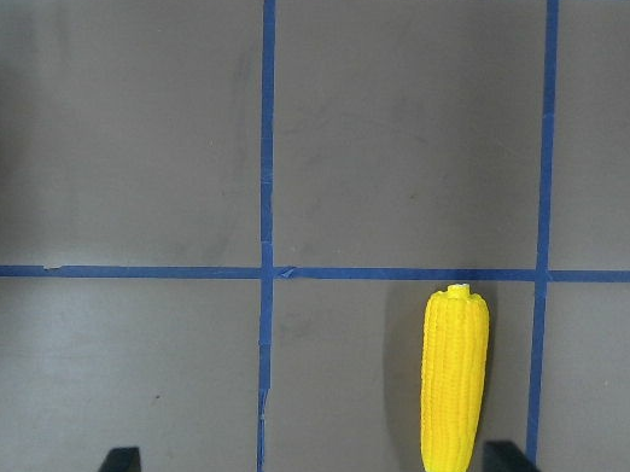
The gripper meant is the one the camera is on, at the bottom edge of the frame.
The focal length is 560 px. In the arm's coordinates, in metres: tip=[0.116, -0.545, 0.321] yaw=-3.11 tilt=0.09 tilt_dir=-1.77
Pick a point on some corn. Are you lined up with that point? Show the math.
Corn: pixel (455, 328)
Where the gripper would land: (276, 317)
Gap right in the image ≈ 0.138 m
Gap up in the image ≈ -0.006 m
Image right, in the arm's axes = (cos(yaw), sin(yaw)) = (cos(-3.11), sin(-3.11)) = (-1.000, -0.032)
Image up, in the arm's axes = (-sin(yaw), cos(yaw)) = (0.032, -1.000)
Move = gap right × image right + gap up × image up = 0.138 × (-1.000, -0.032) + (-0.006) × (0.032, -1.000) = (-0.138, 0.002) m
New position = tip + move = (0.116, -0.545) + (-0.138, 0.002) = (-0.022, -0.543) m
Length of the move = √((-0.138)² + 0.002²) = 0.138 m
Lined up (within 0.02 m)? 0.138 ≥ 0.02, so no
